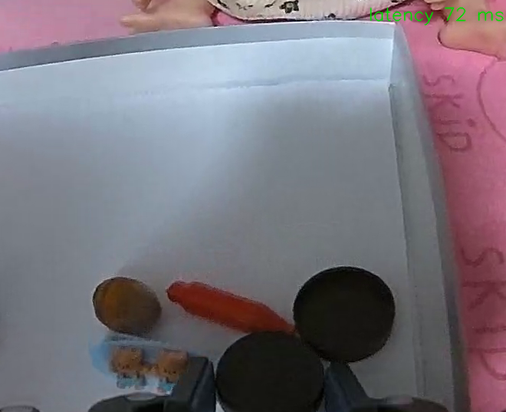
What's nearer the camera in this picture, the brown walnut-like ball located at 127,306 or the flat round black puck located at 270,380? the flat round black puck
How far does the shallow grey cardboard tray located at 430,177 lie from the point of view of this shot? 18.8 centimetres
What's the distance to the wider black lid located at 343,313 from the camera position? 18.3 centimetres
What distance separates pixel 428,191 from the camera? 18.7 centimetres
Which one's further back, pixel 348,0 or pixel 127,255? pixel 348,0
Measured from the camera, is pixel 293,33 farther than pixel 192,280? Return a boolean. true
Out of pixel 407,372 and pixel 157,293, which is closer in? pixel 407,372
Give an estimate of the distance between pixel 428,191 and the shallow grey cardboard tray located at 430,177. 0.5 centimetres
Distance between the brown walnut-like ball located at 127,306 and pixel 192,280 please 2.8 centimetres
